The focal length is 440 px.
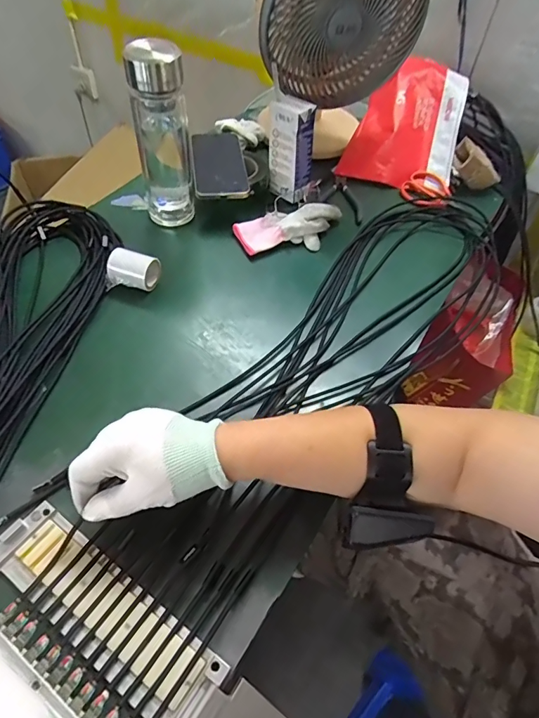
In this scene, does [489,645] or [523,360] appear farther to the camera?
[523,360]

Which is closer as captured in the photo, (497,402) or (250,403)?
(250,403)

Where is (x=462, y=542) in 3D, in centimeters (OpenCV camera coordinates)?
(16.0, 15.2, 36.5)

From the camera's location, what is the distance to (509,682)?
0.354m

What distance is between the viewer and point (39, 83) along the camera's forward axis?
1.471 m

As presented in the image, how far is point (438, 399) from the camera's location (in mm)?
787

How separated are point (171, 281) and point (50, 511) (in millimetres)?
312

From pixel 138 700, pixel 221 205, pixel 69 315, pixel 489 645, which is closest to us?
pixel 138 700

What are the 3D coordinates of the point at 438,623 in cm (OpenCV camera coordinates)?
(14.2, 22.2, 37.1)

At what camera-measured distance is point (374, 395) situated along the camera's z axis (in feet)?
1.564

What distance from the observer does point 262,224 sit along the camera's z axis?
61.9 cm

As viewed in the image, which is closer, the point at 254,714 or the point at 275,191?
the point at 254,714

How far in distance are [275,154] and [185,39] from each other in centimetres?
78.8

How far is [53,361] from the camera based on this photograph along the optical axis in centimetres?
47.3

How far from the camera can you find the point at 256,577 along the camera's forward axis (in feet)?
1.180

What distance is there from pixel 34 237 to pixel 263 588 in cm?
51.3

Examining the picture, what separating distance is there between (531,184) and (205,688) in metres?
0.831

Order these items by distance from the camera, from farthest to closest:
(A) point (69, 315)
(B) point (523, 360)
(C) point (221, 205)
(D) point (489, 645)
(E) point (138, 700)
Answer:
(B) point (523, 360) > (C) point (221, 205) > (A) point (69, 315) > (D) point (489, 645) > (E) point (138, 700)

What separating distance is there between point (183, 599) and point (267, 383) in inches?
8.43

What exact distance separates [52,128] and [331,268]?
1492 mm

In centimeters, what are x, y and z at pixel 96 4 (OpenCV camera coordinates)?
(-51.8, -106.3, 130.8)

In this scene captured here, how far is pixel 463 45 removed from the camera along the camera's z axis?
2.870 feet

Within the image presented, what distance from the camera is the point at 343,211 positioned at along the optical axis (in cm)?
65.1
